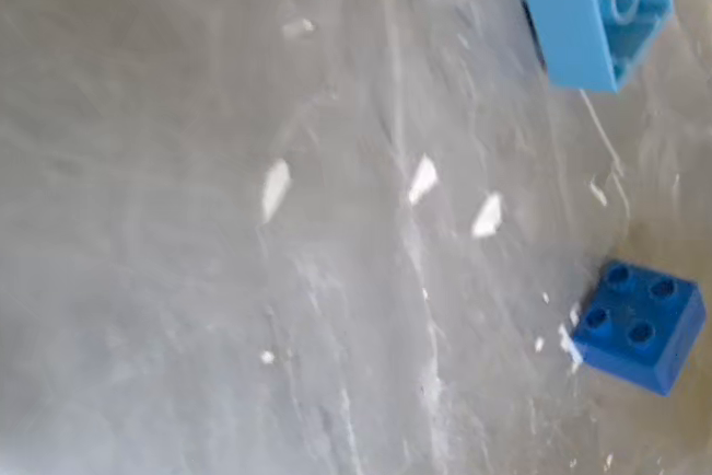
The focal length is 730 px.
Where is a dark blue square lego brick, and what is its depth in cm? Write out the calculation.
Location: (642, 319)
Edge pixels: (586, 301), (693, 345)
Apparent span = sqrt((693 - 586)^2 + (345 - 301)^2) = 116 px
Physical span ≈ 3.6 cm
Depth = focal length * physical span / apparent span = 730 * 3.6 / 116 = 22.7 cm
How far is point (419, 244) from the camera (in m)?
0.180
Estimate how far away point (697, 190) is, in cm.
29.1
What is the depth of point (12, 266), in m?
0.113
